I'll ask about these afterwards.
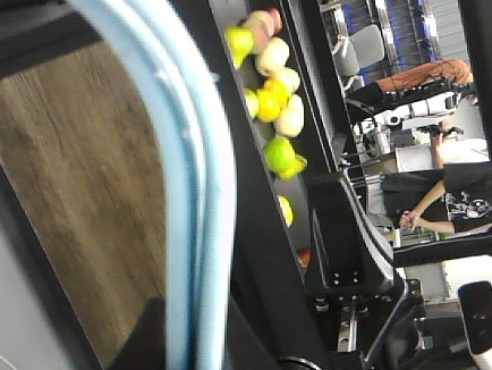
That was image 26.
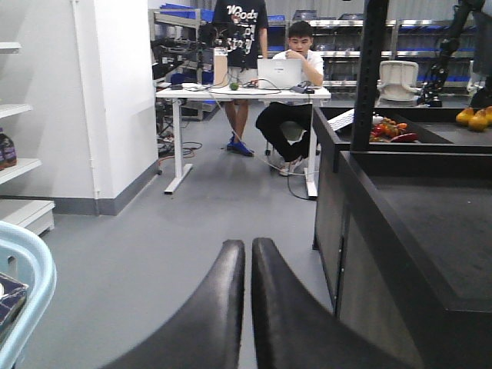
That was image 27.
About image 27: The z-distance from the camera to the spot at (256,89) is 2805 mm.
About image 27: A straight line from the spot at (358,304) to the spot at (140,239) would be 1463 mm long.
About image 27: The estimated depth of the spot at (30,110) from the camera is 2149 mm.
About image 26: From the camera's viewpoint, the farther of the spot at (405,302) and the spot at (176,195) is the spot at (405,302).
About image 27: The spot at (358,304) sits 1039 mm from the camera.
